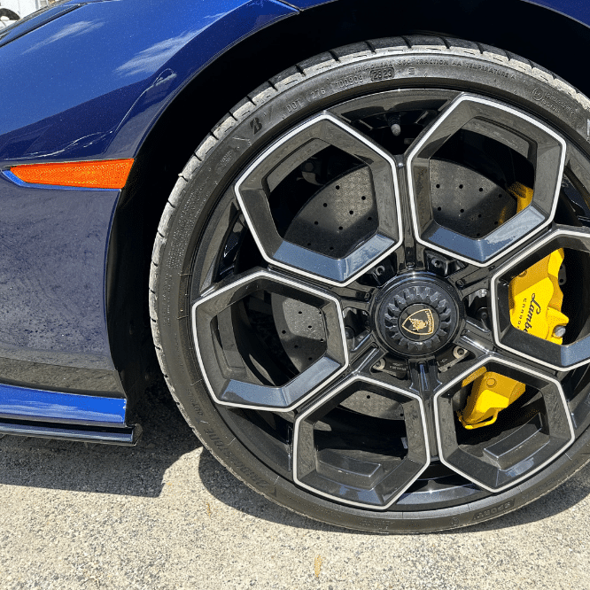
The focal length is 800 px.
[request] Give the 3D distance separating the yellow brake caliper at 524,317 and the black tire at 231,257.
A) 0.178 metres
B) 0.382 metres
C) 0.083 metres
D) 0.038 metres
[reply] B
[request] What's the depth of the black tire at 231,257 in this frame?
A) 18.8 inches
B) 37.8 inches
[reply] B
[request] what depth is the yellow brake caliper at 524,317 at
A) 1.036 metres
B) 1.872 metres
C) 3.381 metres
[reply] A
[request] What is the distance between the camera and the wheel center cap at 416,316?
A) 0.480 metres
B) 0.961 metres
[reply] B
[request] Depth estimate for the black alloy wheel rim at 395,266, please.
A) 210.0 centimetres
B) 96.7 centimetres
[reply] B
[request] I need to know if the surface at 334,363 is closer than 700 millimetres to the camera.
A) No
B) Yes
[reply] A
